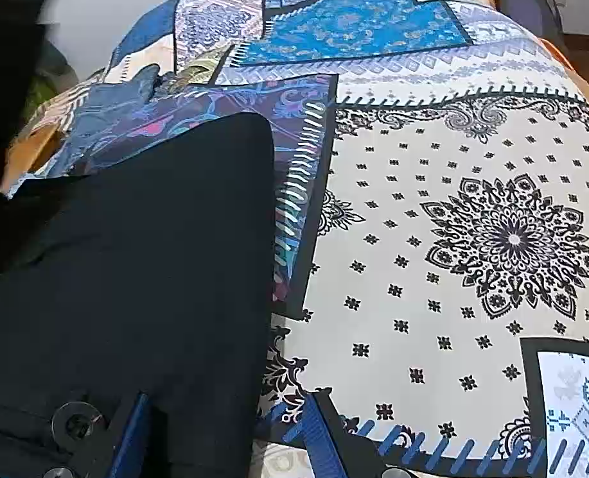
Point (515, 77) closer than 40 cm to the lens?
Yes.

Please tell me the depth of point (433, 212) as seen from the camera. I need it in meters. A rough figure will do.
0.21 m.

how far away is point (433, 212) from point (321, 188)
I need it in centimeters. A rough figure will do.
6 cm.

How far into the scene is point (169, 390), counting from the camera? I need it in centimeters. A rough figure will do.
11 cm.

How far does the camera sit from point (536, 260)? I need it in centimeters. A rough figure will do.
18 cm.

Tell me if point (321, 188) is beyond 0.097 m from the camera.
Yes.

